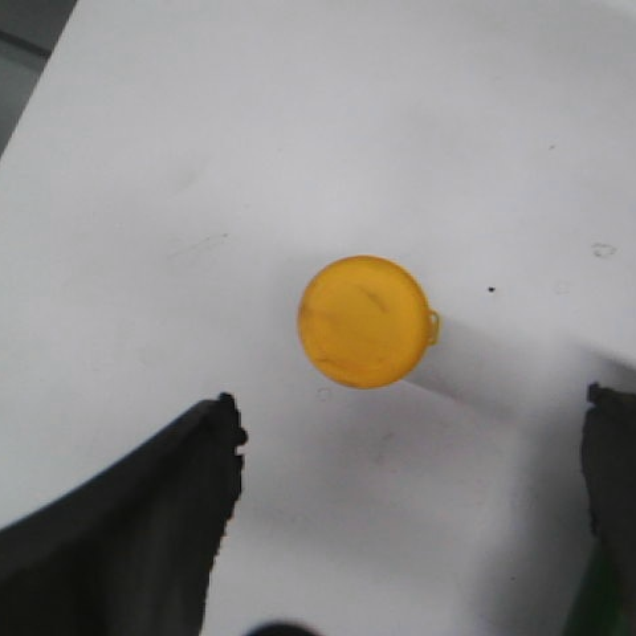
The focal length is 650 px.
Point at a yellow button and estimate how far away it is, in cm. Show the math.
Location: (367, 323)
Endpoints: (317, 274), (411, 369)
Size in the image = √((411 − 317)² + (369 − 274)²) = 134 px
True size ≈ 3.8 cm
Distance from the camera = focal length × true size / size in the image = 650 × 3.8 / 134 = 18.4 cm
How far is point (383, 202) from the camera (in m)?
0.262
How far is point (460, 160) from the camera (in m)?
0.265
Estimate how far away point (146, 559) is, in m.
0.083
